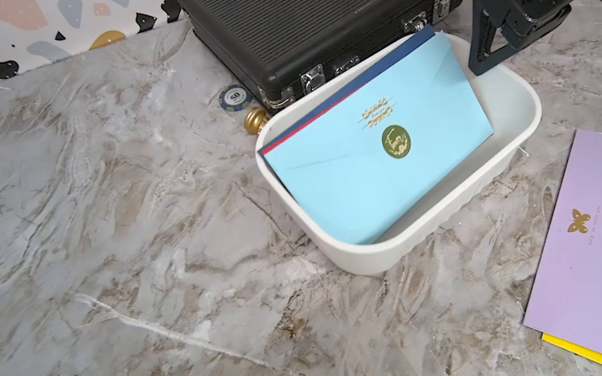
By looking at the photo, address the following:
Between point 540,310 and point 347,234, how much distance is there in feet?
0.578

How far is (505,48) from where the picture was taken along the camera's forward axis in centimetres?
31.2

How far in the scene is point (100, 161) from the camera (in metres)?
0.464

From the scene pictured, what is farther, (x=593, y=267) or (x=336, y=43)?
(x=336, y=43)

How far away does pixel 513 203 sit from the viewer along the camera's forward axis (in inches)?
13.27

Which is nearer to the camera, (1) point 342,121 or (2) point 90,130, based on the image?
(1) point 342,121

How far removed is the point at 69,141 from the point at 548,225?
522 millimetres

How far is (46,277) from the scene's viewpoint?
15.58 inches

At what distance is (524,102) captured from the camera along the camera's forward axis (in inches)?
13.11

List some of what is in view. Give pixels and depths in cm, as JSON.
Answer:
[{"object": "table", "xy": [217, 367], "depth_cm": 31.3}, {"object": "blue envelope", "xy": [378, 165], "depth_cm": 33.1}, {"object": "box", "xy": [373, 258], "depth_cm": 29.3}]

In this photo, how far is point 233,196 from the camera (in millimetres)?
405

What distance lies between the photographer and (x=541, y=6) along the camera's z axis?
26.3 centimetres

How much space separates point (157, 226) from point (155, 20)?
0.333 metres

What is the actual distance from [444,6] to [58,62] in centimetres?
51.7

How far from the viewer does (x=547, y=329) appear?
0.877 ft

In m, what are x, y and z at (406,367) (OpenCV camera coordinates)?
(0.086, 0.138, 0.279)

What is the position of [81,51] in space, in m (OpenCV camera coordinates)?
(-0.288, -0.165, 0.609)

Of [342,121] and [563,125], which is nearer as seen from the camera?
[342,121]
